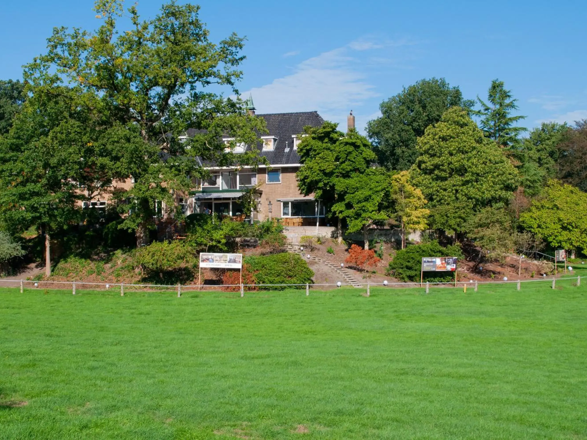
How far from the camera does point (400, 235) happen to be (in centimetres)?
4771

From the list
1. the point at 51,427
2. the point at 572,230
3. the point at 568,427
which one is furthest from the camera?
the point at 572,230

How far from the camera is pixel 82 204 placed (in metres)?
54.4

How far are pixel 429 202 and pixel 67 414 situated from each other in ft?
129

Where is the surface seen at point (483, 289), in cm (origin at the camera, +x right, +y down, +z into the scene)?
(1169, 430, 3577)

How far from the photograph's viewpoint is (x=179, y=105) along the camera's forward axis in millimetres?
38988

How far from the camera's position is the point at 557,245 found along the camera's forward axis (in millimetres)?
48377

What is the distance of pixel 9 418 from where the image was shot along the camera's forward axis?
9.51m

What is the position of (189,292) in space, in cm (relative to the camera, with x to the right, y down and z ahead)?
(-588, 412, 3285)

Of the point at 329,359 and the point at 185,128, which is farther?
the point at 185,128

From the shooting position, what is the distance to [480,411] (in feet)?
38.5

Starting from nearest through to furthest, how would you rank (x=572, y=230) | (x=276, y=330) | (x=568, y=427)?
(x=568, y=427), (x=276, y=330), (x=572, y=230)

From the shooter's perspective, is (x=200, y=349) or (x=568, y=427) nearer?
(x=568, y=427)

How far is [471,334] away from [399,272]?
16.4m

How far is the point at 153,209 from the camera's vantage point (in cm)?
3888

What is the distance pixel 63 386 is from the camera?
1217 cm

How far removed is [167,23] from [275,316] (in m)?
22.0

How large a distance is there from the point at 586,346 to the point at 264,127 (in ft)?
80.7

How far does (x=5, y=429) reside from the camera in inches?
350

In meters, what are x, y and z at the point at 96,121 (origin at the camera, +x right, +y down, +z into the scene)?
(-13.17, -6.59, 38.71)

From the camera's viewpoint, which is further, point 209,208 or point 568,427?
point 209,208

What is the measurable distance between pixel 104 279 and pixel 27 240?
10.4 meters

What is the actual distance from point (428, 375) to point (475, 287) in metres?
22.5
